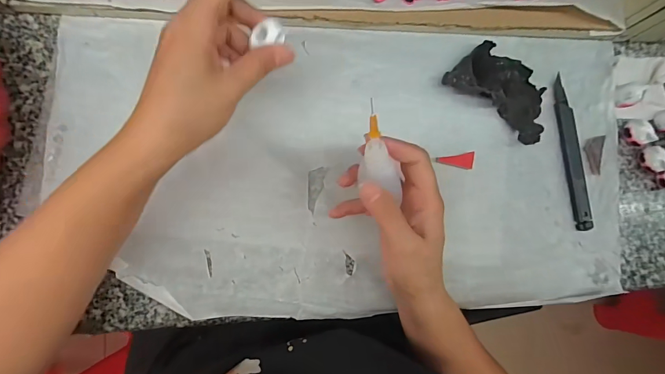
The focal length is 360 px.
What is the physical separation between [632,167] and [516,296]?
0.177 meters

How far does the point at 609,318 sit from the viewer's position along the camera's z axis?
3.927ft

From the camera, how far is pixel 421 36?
0.341m

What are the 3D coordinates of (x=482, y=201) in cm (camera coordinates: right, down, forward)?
(14.0, 1.4, 33.9)

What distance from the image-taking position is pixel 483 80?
0.330 meters

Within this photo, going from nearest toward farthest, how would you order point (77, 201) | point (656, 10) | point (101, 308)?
point (77, 201) → point (101, 308) → point (656, 10)

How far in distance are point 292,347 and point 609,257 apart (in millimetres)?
314

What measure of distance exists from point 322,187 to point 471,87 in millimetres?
161

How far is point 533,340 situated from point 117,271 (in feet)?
5.134

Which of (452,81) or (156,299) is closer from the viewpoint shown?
(156,299)

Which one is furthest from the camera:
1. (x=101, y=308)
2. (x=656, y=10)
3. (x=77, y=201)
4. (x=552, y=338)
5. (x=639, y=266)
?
(x=552, y=338)

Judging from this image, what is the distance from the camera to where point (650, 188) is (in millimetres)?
364

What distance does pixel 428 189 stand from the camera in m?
0.252

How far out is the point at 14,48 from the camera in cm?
29.9

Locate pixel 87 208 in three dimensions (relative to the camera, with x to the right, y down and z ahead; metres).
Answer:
(-0.134, 0.012, 0.197)

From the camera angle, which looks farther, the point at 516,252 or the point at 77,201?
the point at 516,252

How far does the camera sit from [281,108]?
0.320 m

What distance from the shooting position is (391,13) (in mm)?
322

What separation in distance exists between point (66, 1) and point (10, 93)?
87 millimetres

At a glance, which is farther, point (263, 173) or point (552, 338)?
point (552, 338)

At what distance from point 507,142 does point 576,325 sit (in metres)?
1.288

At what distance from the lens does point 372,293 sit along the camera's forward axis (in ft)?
1.042

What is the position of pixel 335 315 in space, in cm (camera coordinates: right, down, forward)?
(0.3, 11.3, 31.6)
